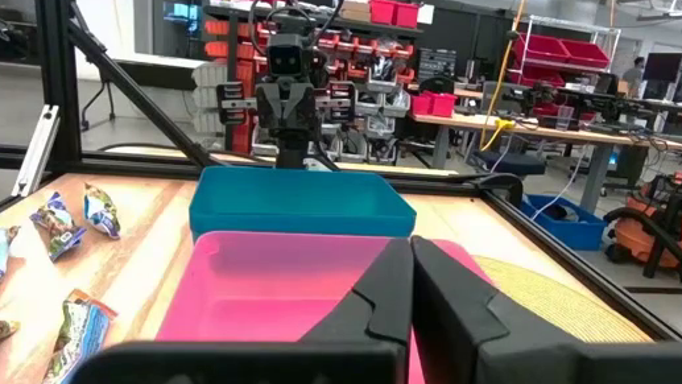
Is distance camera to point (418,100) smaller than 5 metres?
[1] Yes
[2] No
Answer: 1
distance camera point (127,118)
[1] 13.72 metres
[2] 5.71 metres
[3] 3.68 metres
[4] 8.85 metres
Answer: 3
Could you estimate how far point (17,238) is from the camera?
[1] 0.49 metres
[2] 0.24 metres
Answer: 1
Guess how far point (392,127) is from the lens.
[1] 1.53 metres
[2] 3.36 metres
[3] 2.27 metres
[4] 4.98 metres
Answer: 3
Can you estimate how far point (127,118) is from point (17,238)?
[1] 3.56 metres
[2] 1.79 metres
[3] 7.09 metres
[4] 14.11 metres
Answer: 1
